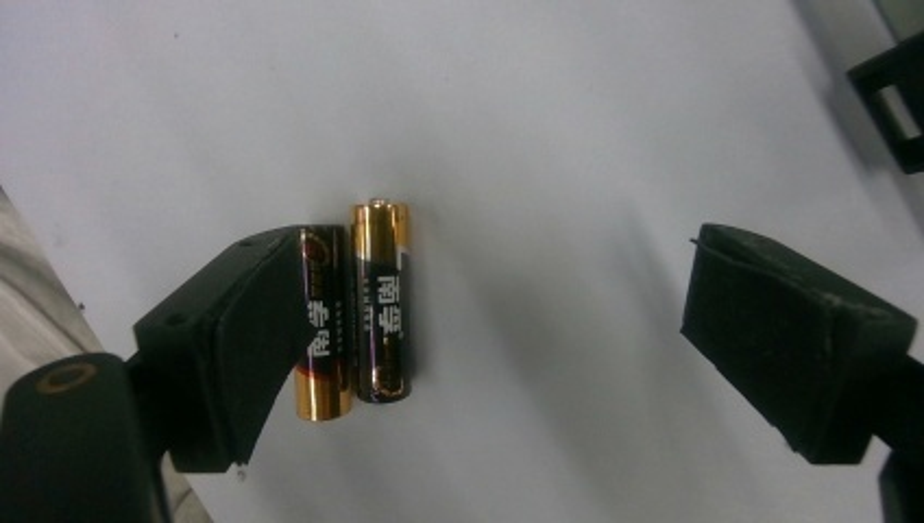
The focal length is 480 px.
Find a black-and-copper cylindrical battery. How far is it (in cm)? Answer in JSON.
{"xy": [380, 216], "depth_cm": 11.3}
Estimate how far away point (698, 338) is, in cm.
9.5
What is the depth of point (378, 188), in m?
0.124
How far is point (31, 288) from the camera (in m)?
0.144
